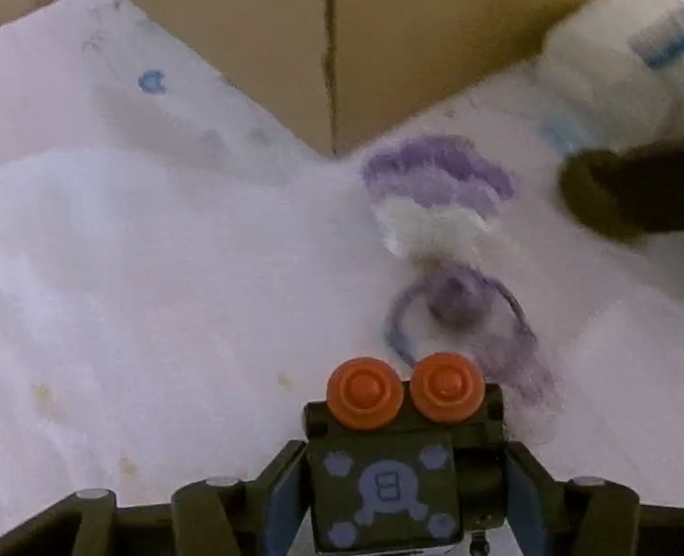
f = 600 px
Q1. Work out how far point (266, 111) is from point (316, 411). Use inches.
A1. about 6 inches

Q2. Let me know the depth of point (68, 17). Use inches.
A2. about 12 inches

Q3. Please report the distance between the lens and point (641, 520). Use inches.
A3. about 3 inches

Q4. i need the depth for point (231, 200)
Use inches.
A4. about 8 inches

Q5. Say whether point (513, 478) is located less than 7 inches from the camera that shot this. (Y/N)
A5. Y

